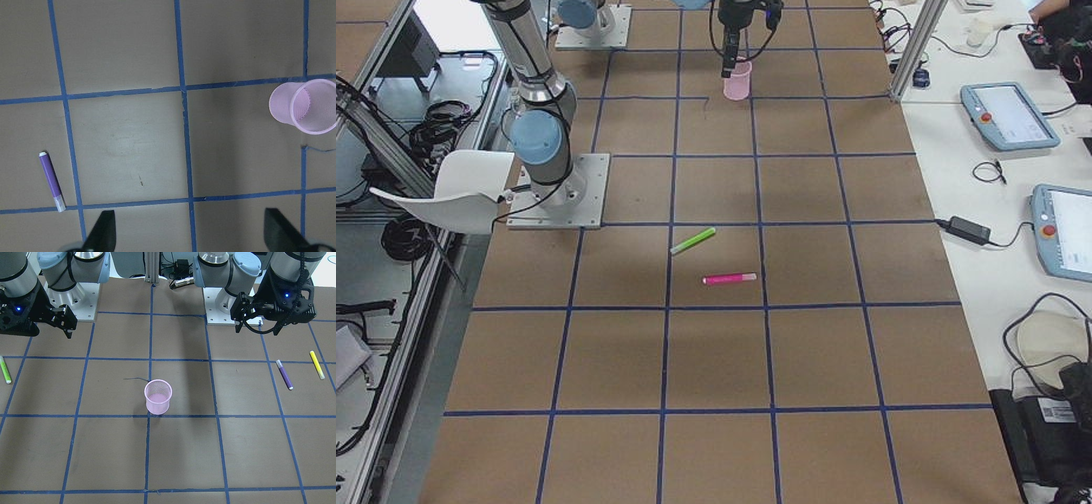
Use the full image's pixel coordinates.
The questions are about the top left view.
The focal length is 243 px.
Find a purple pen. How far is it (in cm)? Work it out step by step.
Pixel: (52, 180)
Opposite edges: (42, 152), (63, 210)
Size in pixels = √((63 − 42)² + (210 − 152)²) = 62 px
True size ≈ 13.3 cm
Depth = focal length × true size ÷ size in pixels = 243 × 13.3 ÷ 62 = 52.1 cm
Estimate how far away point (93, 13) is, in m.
0.464
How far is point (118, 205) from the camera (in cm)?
52.9
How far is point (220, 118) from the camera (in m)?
0.495
